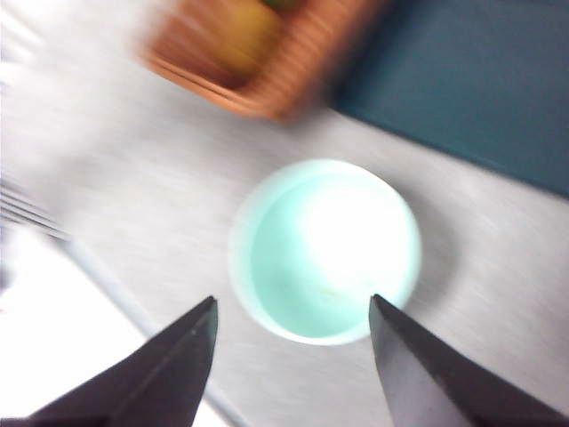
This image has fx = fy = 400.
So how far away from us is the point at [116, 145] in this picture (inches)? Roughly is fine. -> 18 inches
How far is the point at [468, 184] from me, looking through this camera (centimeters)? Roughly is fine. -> 29 centimeters
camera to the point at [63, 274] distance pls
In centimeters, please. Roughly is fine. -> 42 centimeters
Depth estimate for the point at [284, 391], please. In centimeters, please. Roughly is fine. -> 29 centimeters
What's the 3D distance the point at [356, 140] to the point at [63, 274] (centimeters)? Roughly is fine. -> 33 centimeters
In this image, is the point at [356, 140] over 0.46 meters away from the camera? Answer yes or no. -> No
